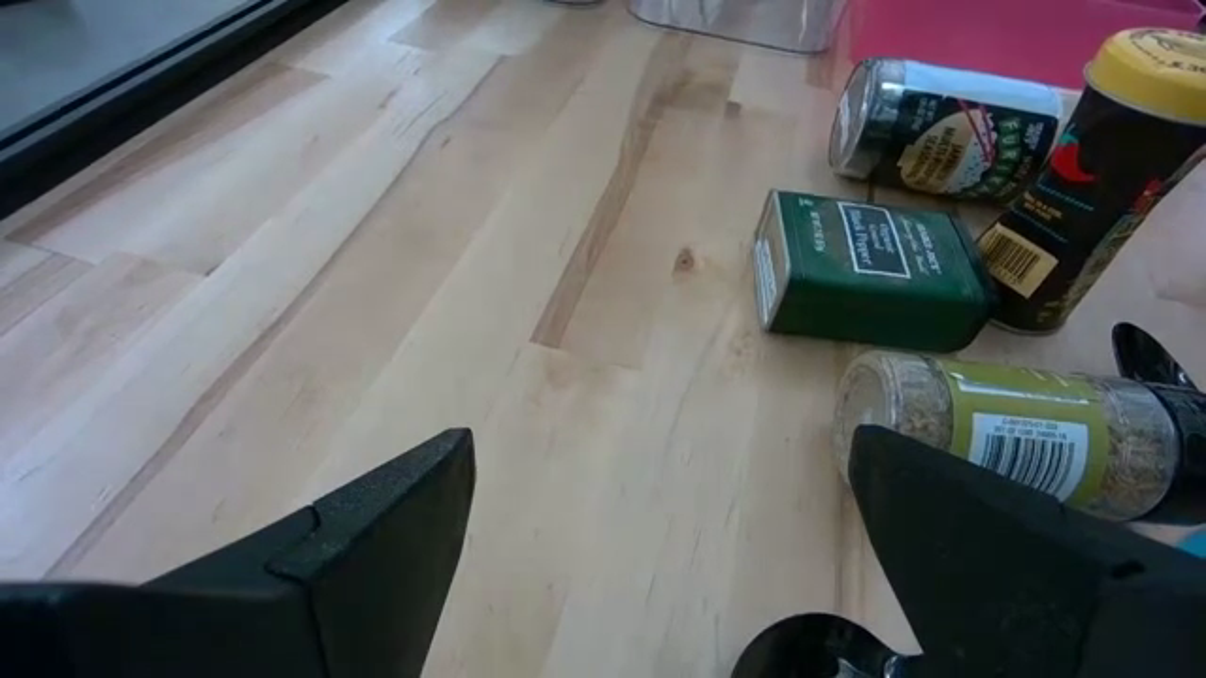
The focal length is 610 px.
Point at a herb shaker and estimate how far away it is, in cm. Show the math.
Pixel: (945, 130)
Opposite edges: (934, 193), (955, 71)
Span in pixels = √((955 − 934)² + (193 − 71)²) = 124 px
Actual span ≈ 5.6 cm
Distance from the camera = focal length × actual span ÷ span in pixels = 610 × 5.6 ÷ 124 = 27.5 cm
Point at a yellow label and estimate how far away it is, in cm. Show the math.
Pixel: (1020, 262)
Opposite edges: (982, 240), (1043, 280)
Span in pixels = √((1043 − 982)² + (280 − 240)²) = 73 px
Actual span ≈ 2.7 cm
Distance from the camera = focal length × actual span ÷ span in pixels = 610 × 2.7 ÷ 73 = 22.6 cm
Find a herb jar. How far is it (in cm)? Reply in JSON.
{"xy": [1095, 439], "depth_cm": 17.2}
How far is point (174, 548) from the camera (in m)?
0.17
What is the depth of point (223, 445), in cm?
19.4
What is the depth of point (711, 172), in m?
0.32
